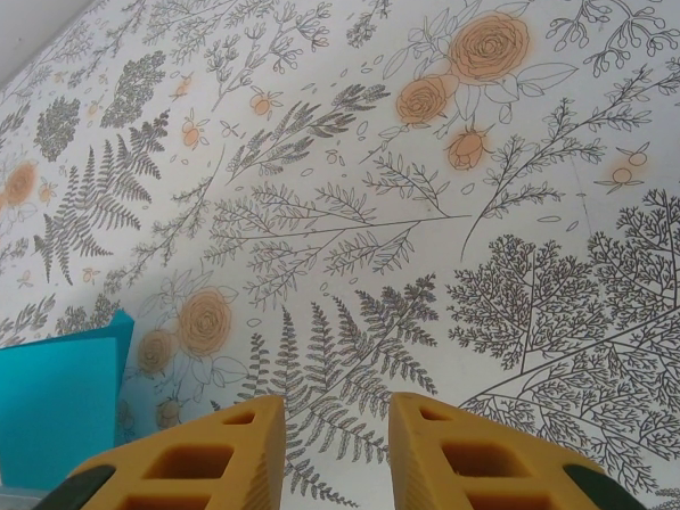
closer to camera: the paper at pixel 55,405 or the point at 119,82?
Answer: paper at pixel 55,405
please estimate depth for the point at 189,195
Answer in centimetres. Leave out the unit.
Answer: 29.4
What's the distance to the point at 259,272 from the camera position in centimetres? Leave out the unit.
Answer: 25.6
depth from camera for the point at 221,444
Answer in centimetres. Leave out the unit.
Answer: 7.1
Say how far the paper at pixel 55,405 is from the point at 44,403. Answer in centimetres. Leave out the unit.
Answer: 0.7
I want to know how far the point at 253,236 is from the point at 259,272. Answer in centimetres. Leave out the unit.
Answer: 2.3
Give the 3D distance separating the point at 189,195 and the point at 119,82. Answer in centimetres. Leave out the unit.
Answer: 14.2
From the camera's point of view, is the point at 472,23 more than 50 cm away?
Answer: no
